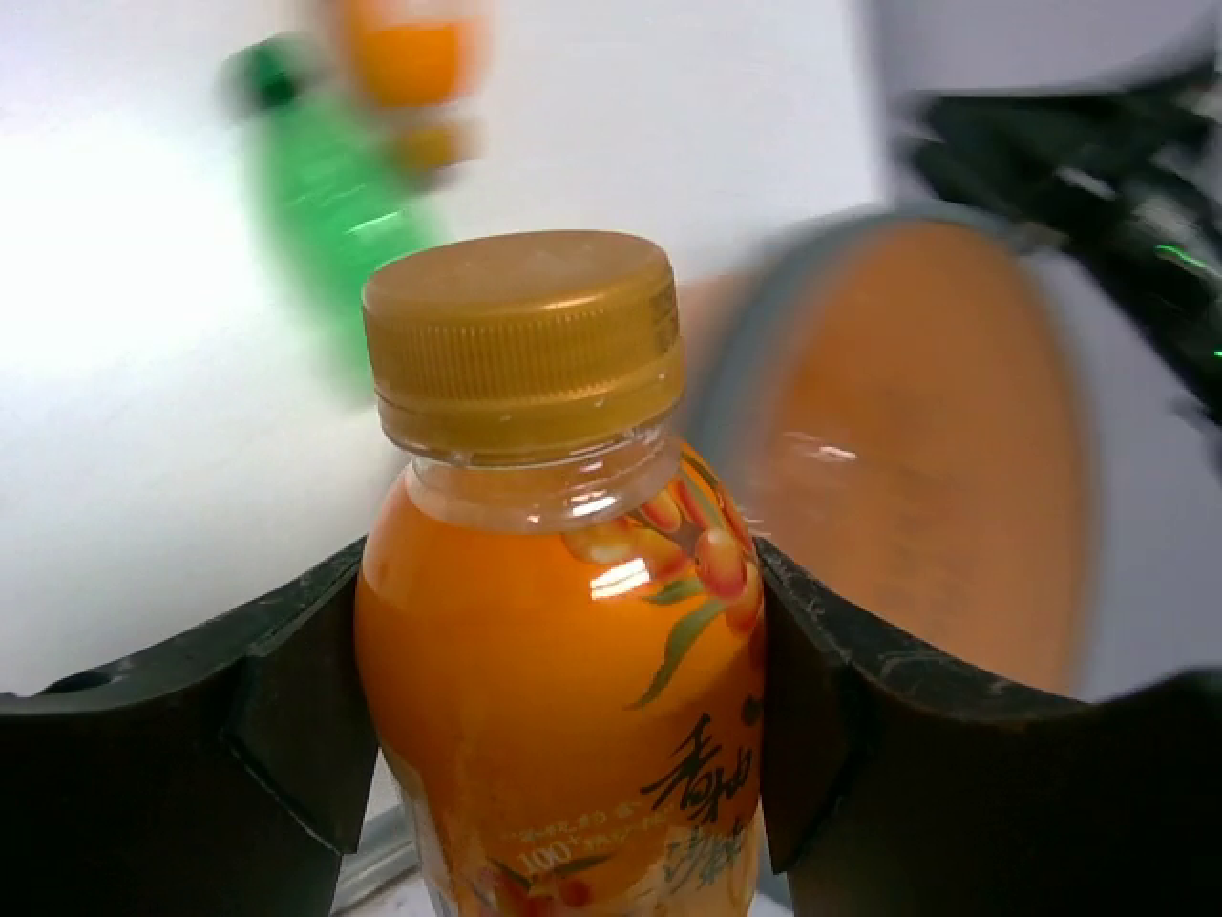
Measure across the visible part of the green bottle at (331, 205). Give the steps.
Real span ≈ 6.8 cm
Edge pixels: (271, 240), (394, 170)
Apparent span = √((394 - 271)² + (240 - 170)²) = 142 px
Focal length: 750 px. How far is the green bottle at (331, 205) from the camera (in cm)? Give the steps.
Distance from the camera = focal length · real span / apparent span = 750 · 6.8 / 142 = 35.9 cm
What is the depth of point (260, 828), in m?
0.085
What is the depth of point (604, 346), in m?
0.088
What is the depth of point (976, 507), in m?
0.339
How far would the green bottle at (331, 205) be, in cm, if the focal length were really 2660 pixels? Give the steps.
Distance from the camera = focal length · real span / apparent span = 2660 · 6.8 / 142 = 127.4 cm
